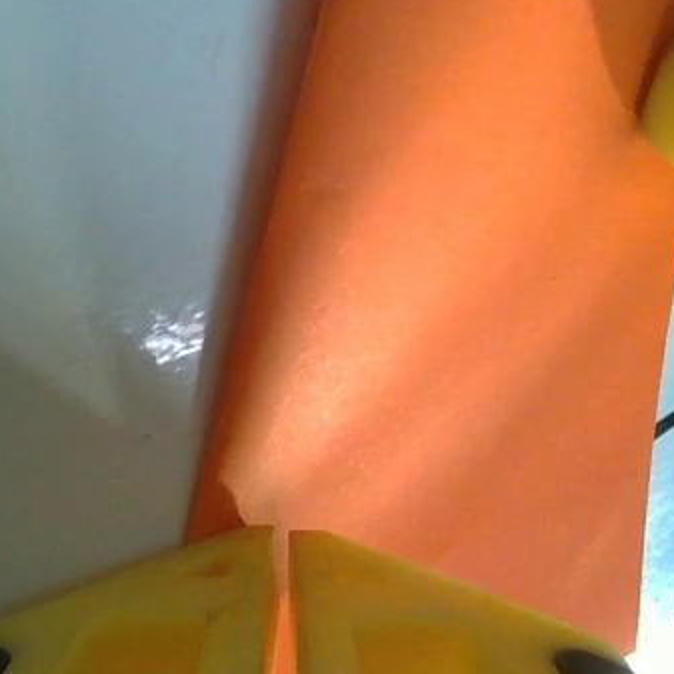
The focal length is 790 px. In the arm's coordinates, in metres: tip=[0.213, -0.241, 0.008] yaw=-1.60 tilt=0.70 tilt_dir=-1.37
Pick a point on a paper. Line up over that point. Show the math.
Paper: pixel (469, 255)
Going straight down, the gripper lands at: (270, 562)
Gap right in the picture ≈ 0.032 m
Gap up in the picture ≈ 0.033 m
Picture right, in the arm's axes = (cos(yaw), sin(yaw)) = (cos(-1.60), sin(-1.60)) = (-0.029, -1.000)
Picture up, in the arm's axes = (-sin(yaw), cos(yaw)) = (1.000, -0.029)
Move = gap right * picture right + gap up * picture up = 0.032 * (-0.029, -1.000) + 0.033 * (1.000, -0.029) = (0.032, -0.033) m
Goal = tip + move = (0.213, -0.241) + (0.032, -0.033) = (0.245, -0.274) m
Length of the move = sqrt(0.032^2 + (-0.033)^2) = 0.046 m
Lined up to begin with (within 0.02 m)? 0.046 >= 0.02, so no
